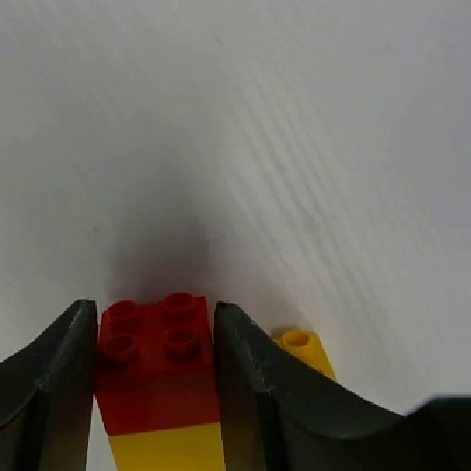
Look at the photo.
Question: Can I get the width of the red lego at [154, 381], in m? Format: JSON
Answer: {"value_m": 0.028}

Question: The red lego at [154, 381] and the yellow lego at [177, 452]: distance, in m? Format: JSON
Answer: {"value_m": 0.024}

Question: From where this photo was taken, how far away is the yellow lego at [177, 452], in m? Format: JSON
Answer: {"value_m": 0.139}

